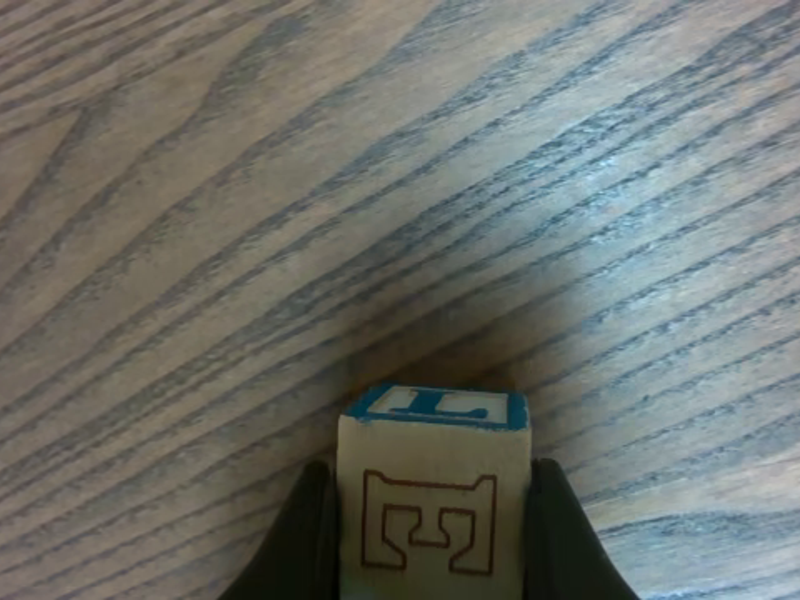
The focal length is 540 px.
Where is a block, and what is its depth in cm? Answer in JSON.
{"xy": [434, 442], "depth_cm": 8.8}
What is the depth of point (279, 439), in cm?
12.0
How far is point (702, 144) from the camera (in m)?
0.107
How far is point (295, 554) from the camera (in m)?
0.070
